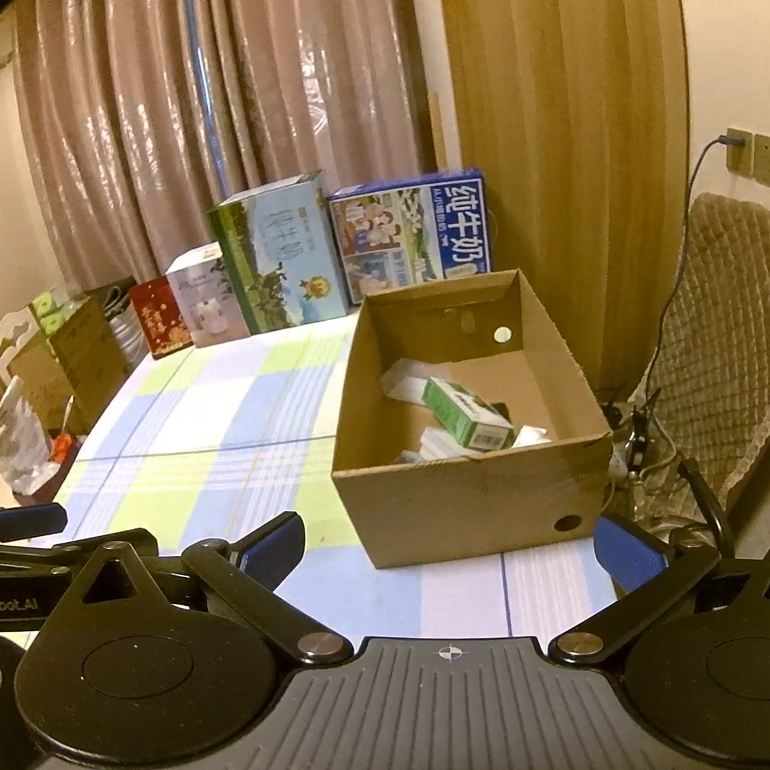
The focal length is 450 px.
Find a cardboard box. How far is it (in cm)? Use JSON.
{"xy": [531, 496], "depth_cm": 34.0}
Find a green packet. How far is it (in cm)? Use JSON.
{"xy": [465, 415], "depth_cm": 45.1}
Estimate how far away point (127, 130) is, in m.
1.12
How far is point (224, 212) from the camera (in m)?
0.64
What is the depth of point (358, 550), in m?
0.41
